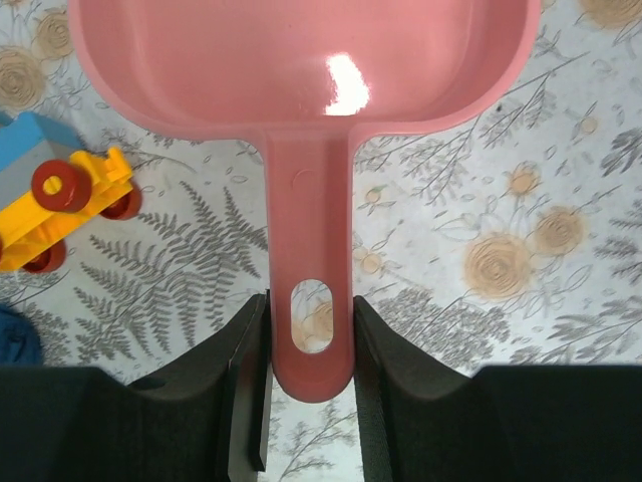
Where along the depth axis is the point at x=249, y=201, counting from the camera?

Around 0.271 m

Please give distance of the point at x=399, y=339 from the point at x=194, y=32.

Around 0.114 m

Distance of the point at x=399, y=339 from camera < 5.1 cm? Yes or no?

No

